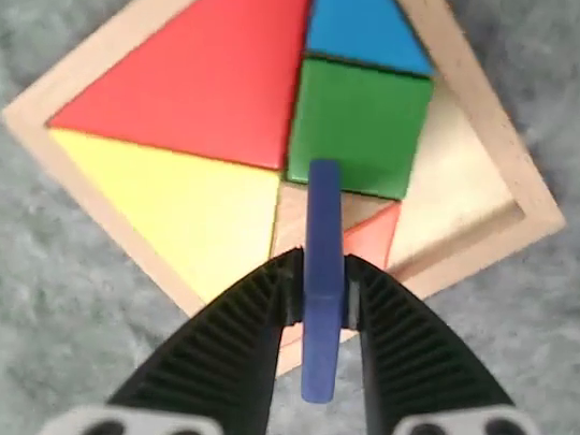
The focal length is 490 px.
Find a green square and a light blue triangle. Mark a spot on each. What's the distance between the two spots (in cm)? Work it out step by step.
Green square: pixel (359, 117), depth ~ 14.4 cm
Light blue triangle: pixel (359, 24), depth ~ 13.6 cm
Offset across the image ~ 2.5 cm
Depth offset = 14.4 - 13.6 = 0.8 cm
Straight-line distance = sqrt(offset across the image**2 + depth offset**2) = sqrt(2.5**2 + 0.8**2) = 2.6 cm
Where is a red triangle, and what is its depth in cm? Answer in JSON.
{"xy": [206, 90], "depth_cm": 14.6}
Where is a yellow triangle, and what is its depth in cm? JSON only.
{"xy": [204, 212], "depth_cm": 16.2}
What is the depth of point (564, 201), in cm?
15.2
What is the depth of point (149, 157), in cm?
15.6
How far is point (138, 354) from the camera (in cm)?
20.1
